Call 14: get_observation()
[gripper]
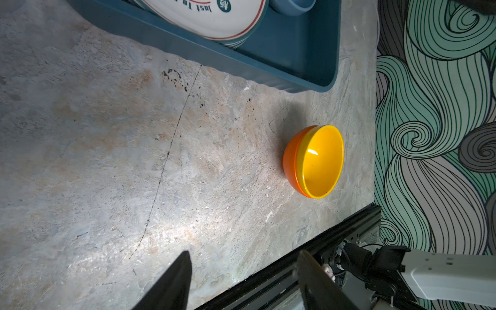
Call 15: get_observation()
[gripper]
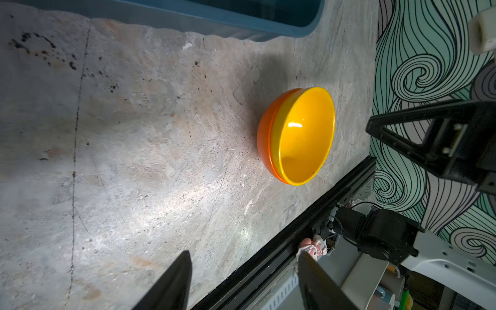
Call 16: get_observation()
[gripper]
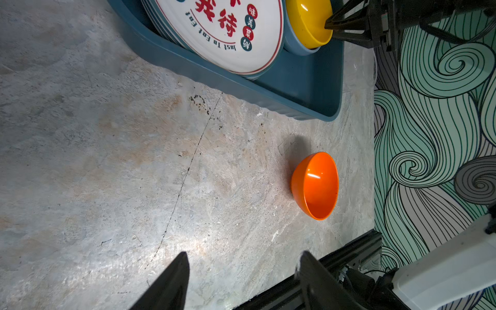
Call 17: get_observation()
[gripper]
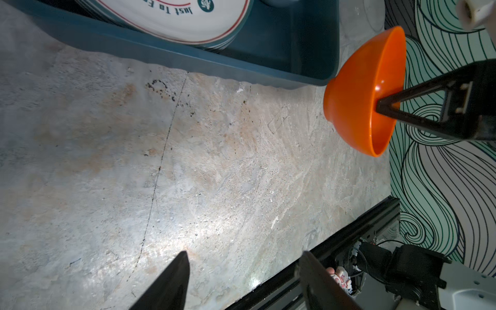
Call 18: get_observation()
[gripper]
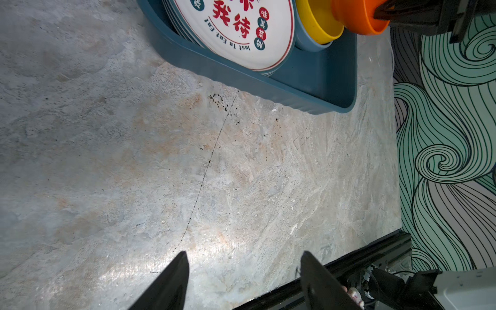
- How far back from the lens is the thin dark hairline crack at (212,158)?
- approximately 0.245m
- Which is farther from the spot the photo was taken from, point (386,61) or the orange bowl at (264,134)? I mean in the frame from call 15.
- point (386,61)
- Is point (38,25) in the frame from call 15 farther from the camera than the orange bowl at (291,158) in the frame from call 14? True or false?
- false
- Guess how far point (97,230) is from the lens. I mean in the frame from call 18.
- approximately 0.178m
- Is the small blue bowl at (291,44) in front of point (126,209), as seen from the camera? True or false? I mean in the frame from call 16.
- false
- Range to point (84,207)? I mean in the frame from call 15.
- approximately 0.146m
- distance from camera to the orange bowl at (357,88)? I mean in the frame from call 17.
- approximately 0.156m
